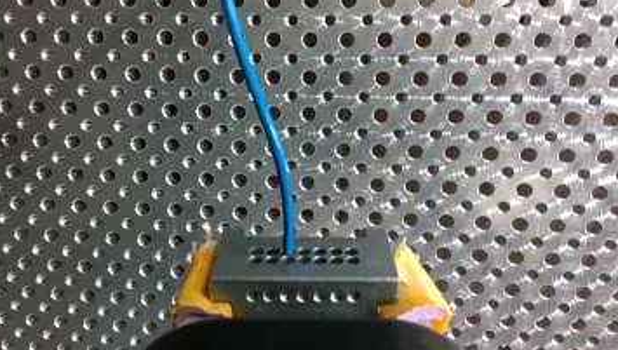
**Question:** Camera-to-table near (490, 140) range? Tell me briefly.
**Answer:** The table near (490, 140) sits 290 mm from the camera.

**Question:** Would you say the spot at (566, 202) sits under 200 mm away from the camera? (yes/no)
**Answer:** no

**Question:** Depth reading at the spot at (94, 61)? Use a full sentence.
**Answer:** The estimated depth of the spot at (94, 61) from the camera is 298 mm.

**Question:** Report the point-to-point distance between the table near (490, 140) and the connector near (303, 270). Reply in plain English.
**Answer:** Straight-line distance, the table near (490, 140) to the connector near (303, 270): 200 mm.

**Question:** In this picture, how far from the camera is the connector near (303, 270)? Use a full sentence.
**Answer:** The connector near (303, 270) has a depth from the camera of 122 mm.

